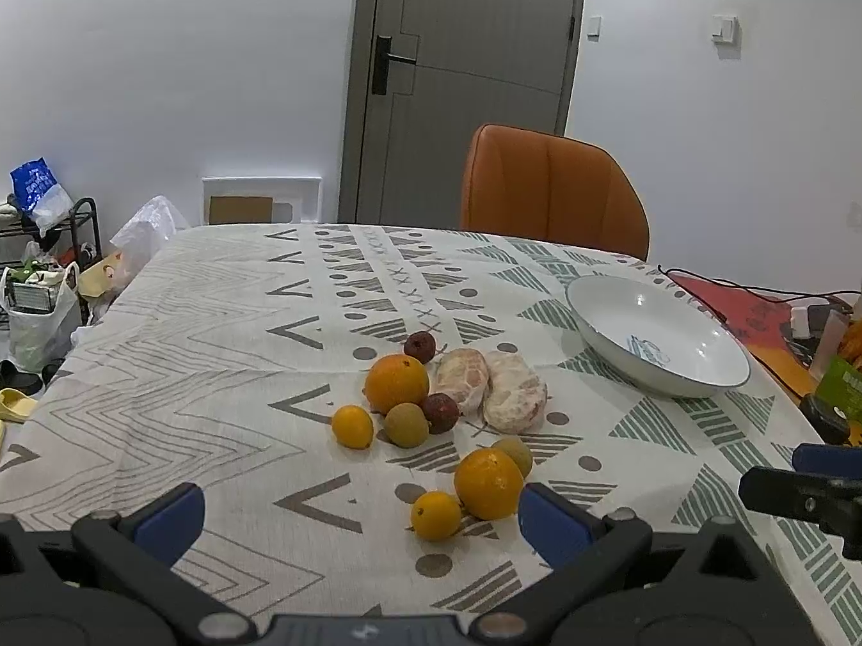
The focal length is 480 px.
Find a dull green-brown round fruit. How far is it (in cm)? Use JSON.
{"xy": [517, 454], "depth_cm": 26.3}
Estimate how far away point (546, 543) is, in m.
0.11
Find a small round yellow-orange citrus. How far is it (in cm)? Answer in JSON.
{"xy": [435, 515], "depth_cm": 22.5}
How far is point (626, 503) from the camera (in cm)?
25.6
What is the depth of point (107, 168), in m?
1.55
